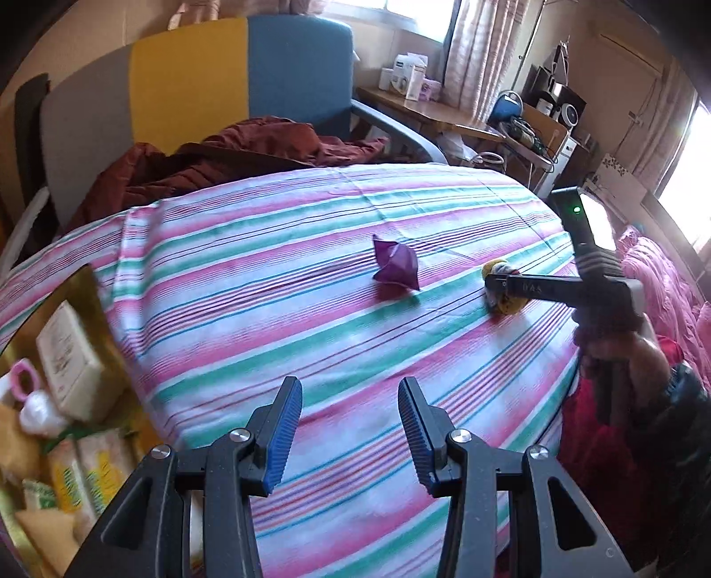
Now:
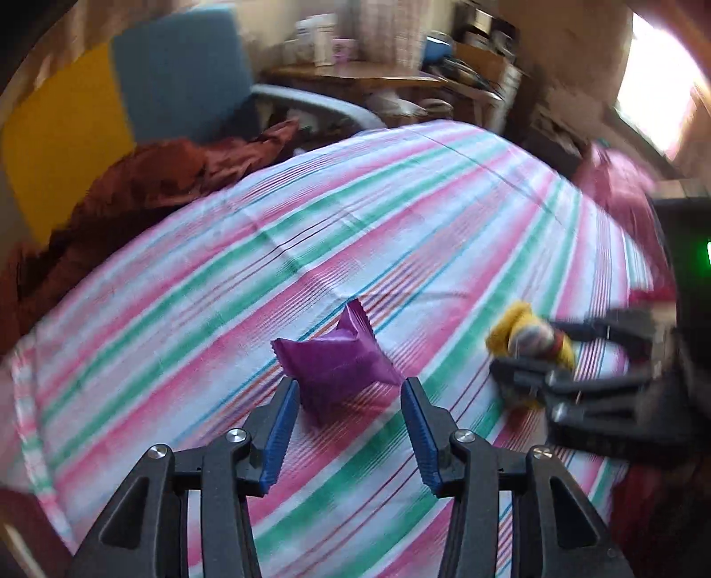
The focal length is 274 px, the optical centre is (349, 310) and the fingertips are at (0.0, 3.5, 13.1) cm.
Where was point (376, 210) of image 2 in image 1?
[433, 207]
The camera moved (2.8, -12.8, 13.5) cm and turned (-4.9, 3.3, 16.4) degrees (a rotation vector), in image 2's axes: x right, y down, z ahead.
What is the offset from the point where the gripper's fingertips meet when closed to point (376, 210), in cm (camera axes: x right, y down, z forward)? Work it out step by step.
Match in image 1: (433, 207)
Lens distortion: too large to triangulate
Depth ≈ 25.6 cm
Right of the camera ≈ 2.7 cm
Down from the camera ≈ -9.8 cm
Offset = (right, down, depth) - fingertips = (2.7, -9.8, 25.6) - (0.0, 3.5, 13.1) = (2.7, -13.3, 12.5) cm
Would closing now pinch that exact spot? no
